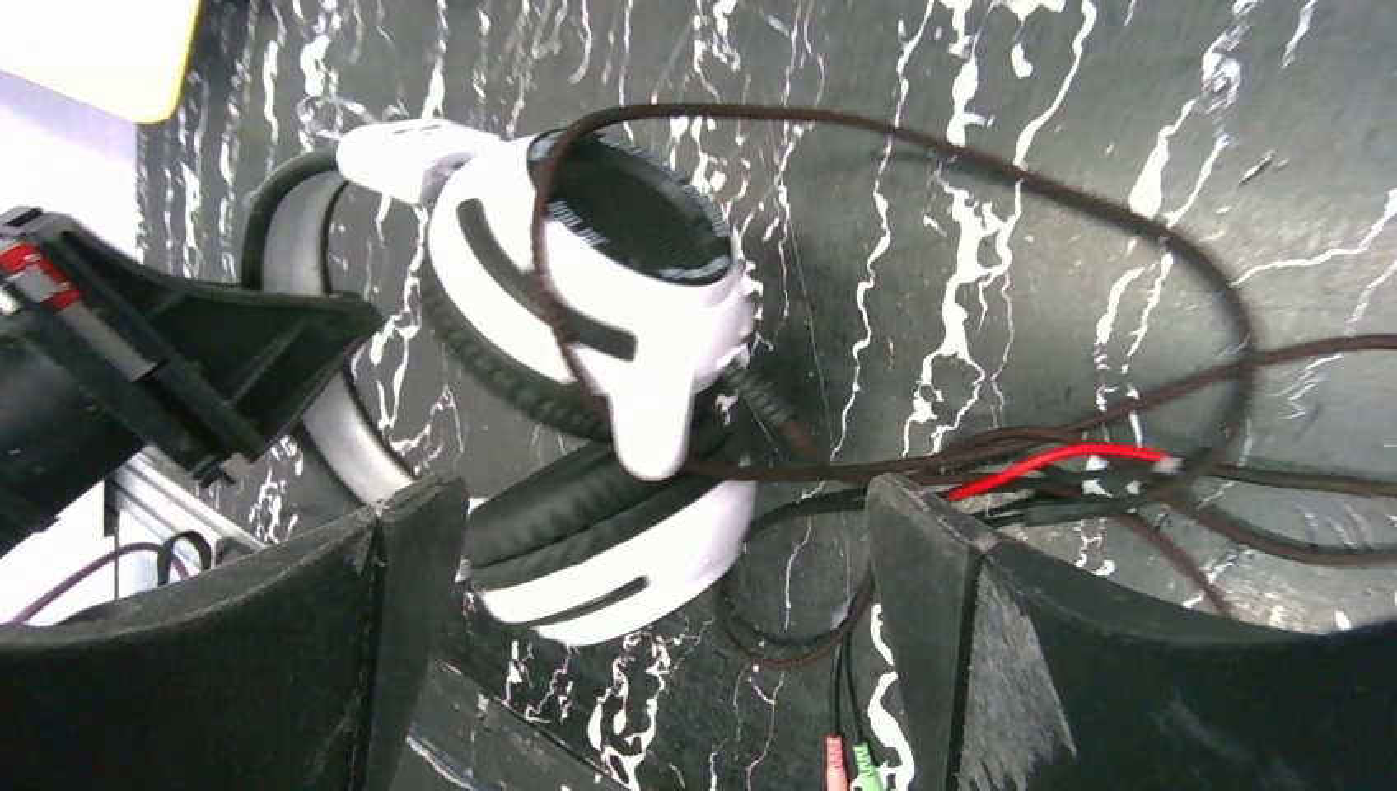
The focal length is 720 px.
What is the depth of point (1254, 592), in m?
0.235
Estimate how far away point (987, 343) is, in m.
0.271
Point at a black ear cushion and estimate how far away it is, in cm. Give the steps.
Position in the image: (551, 402)
Edges: (422, 294), (594, 440)
Size in the image = sqrt((594 - 422)**2 + (440 - 294)**2) = 226 px
True size ~ 6.2 cm
Distance from the camera = focal length * true size / size in the image = 720 * 6.2 / 226 = 19.8 cm
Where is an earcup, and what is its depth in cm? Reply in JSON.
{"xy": [579, 506], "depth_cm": 19.6}
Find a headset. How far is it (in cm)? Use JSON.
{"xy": [608, 536], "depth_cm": 19.4}
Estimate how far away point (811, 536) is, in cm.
31.7
